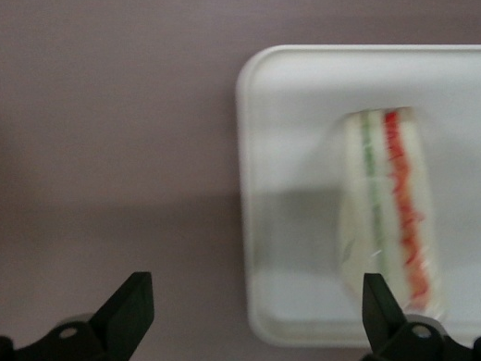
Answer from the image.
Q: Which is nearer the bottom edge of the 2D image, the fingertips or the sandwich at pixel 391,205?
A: The fingertips
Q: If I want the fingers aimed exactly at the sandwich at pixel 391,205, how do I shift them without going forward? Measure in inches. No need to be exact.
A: 3 in right and 1 in up
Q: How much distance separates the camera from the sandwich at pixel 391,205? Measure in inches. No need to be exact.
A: About 9 in
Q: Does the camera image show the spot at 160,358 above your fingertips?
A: No
